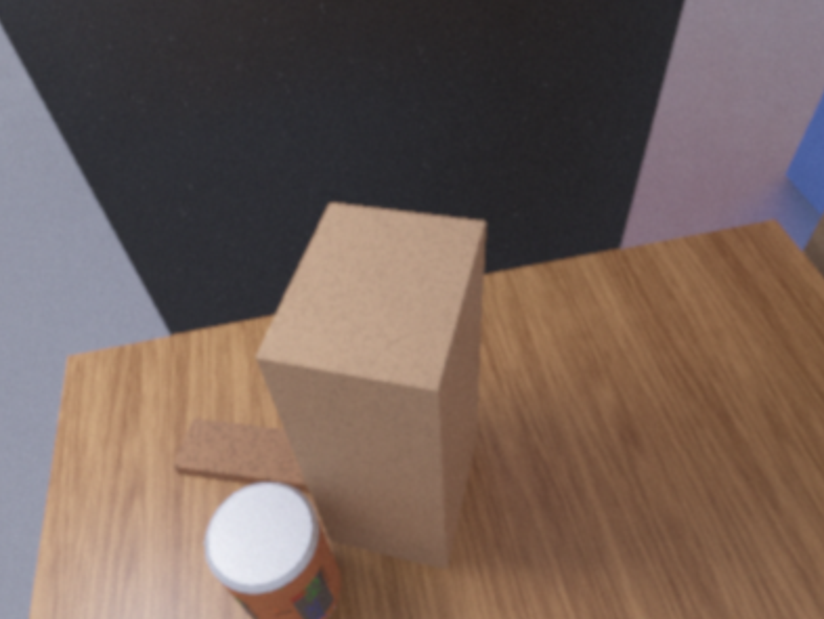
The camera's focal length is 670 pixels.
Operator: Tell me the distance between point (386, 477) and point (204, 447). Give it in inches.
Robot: 9.1 inches
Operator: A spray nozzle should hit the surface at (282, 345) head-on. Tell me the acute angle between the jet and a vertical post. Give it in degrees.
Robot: 0 deg
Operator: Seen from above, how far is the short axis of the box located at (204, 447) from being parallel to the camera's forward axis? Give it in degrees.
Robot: 9 deg
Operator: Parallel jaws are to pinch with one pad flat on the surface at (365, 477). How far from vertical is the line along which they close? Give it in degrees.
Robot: 90 deg
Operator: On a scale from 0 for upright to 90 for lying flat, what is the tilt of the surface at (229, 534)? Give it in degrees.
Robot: 90 deg
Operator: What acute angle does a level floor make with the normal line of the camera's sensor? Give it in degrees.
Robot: 49 deg
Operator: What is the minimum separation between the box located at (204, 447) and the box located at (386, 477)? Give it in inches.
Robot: 0.6 inches
